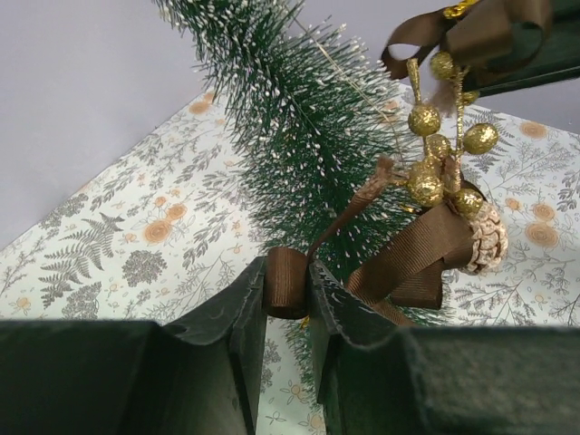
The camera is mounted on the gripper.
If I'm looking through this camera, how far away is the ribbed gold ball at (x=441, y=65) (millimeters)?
169 mm or so.

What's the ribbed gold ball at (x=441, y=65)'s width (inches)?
Approximately 0.4 in.

